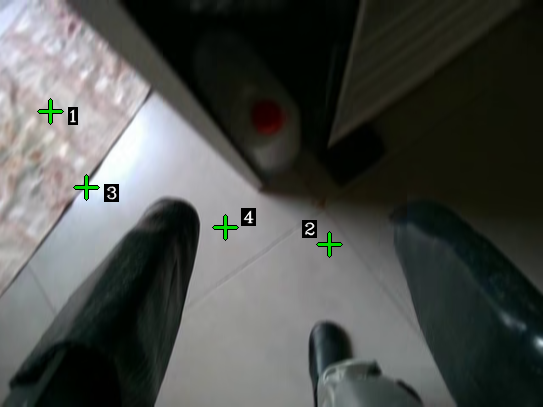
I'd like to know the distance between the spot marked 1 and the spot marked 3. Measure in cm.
19.7 centimeters

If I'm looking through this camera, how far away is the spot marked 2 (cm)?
66.2 centimeters

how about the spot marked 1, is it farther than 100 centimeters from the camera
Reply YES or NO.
NO

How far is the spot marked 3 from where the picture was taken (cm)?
73.6 centimeters

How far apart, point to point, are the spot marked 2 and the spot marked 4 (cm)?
20.8 centimeters

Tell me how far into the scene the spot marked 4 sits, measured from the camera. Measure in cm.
68.8 centimeters

